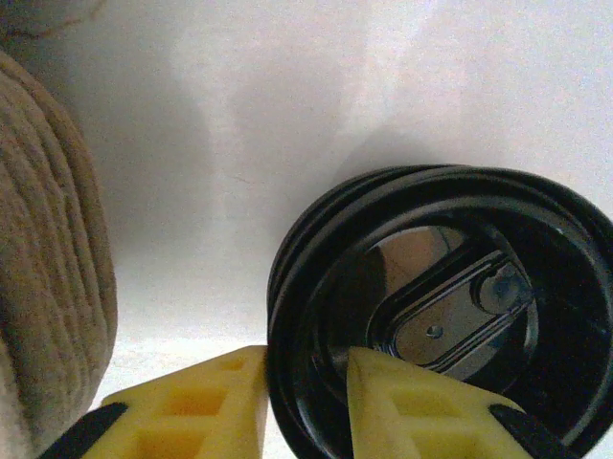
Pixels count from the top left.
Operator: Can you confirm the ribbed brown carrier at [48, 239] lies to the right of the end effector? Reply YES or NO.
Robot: NO
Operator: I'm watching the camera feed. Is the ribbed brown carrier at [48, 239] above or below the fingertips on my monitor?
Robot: Above
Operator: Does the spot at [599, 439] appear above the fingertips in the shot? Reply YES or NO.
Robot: NO
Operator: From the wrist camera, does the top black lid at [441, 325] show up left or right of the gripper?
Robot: Right
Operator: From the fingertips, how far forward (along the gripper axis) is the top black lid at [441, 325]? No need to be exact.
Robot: About 1 cm
